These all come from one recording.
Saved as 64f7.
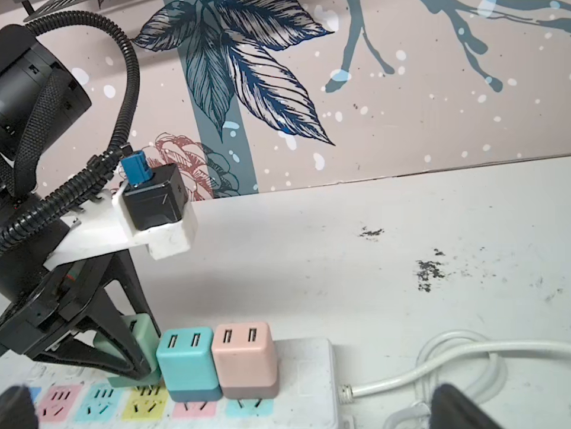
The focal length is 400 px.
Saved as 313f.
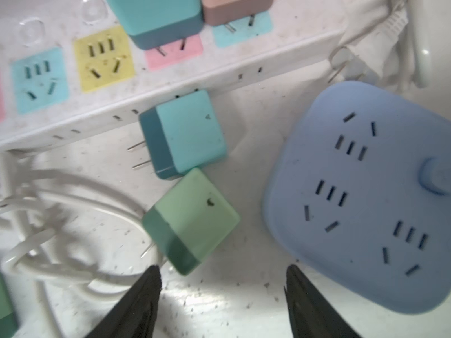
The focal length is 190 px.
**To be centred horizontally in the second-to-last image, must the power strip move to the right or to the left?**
right

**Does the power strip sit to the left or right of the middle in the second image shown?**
left

